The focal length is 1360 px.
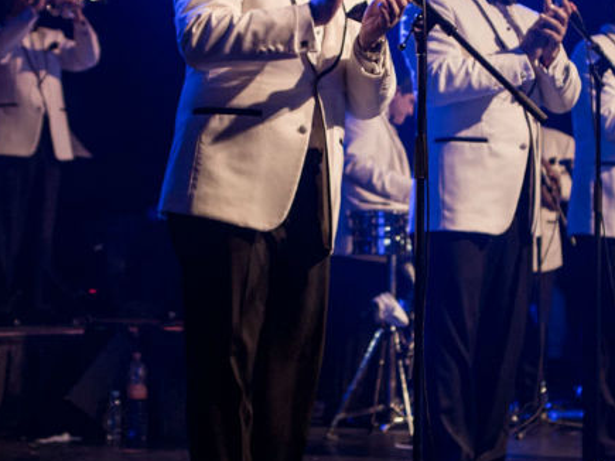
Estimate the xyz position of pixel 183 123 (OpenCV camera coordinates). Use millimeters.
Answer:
(-338, -290, 3686)

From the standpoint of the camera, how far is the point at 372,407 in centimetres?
824

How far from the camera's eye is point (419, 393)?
11.5 ft

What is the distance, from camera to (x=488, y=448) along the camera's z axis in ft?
16.5

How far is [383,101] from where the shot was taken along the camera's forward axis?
389 cm

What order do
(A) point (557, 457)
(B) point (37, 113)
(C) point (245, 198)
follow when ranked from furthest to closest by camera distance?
(B) point (37, 113) → (A) point (557, 457) → (C) point (245, 198)

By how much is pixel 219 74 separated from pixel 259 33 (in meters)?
0.19

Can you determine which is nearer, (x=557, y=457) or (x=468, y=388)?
(x=468, y=388)

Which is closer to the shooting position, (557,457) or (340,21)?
(340,21)

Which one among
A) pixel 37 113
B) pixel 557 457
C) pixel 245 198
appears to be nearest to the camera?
pixel 245 198

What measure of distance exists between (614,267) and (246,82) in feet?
8.58

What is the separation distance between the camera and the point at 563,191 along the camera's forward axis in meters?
9.56

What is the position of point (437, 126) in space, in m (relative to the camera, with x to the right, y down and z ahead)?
(0.49, -0.39, 5.10)

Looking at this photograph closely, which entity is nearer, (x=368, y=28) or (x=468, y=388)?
(x=368, y=28)

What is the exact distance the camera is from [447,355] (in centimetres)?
500

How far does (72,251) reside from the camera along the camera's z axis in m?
9.95

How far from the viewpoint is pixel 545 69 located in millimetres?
5105

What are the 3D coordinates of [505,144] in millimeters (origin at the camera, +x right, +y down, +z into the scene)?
(726, -315, 5018)

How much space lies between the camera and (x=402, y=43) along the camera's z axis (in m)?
4.59

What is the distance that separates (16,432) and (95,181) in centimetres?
319

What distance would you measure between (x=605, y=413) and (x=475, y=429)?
82 cm

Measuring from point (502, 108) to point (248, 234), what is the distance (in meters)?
1.74

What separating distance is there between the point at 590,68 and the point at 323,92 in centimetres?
170
